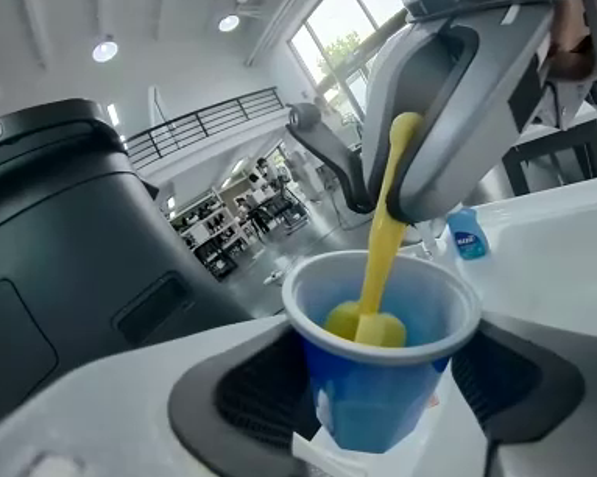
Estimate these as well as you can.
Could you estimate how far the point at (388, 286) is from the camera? roughly 12cm
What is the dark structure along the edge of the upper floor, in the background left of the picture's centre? It is a balcony railing.
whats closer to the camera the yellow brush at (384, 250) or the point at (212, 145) the yellow brush at (384, 250)
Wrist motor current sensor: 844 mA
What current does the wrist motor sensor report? The wrist motor sensor reports 844 mA.
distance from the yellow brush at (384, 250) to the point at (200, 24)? roughly 670cm
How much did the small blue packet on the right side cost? Can't tell from the photo.
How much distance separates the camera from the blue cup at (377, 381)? roughly 8cm
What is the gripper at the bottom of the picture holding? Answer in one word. Cup
